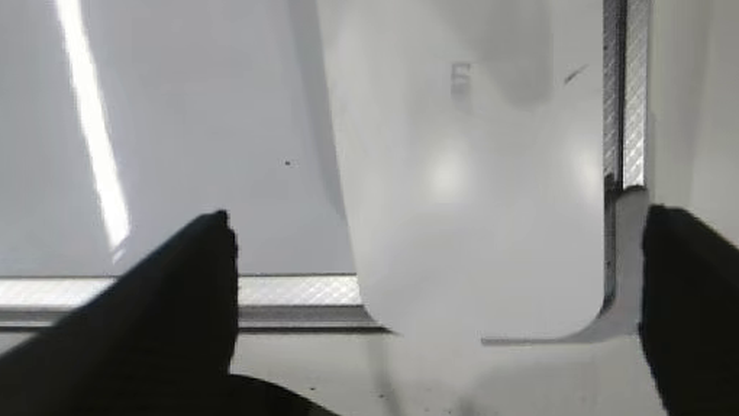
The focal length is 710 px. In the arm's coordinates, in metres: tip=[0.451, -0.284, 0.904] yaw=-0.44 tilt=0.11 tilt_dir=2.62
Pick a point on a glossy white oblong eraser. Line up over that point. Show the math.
Glossy white oblong eraser: at (461, 63)
Spot straight below the gripper: (454, 131)
Gap right in the picture ≈ 0.001 m
Gap up in the picture ≈ 0.017 m
Picture right, in the arm's axes = (cos(yaw), sin(yaw)) = (cos(-0.44), sin(-0.44)) = (0.905, -0.426)
Picture up, in the arm's axes = (-sin(yaw), cos(yaw)) = (0.426, 0.905)
Move = gap right × picture right + gap up × picture up = 0.001 × (0.905, -0.426) + 0.017 × (0.426, 0.905) = (0.008, 0.015) m
New position = tip + move = (0.451, -0.284) + (0.008, 0.015) = (0.459, -0.269) m
Length of the move = √(0.008² + 0.015²) = 0.017 m
Lined up to begin with (within 0.02 m)? 0.017 < 0.02, so yes
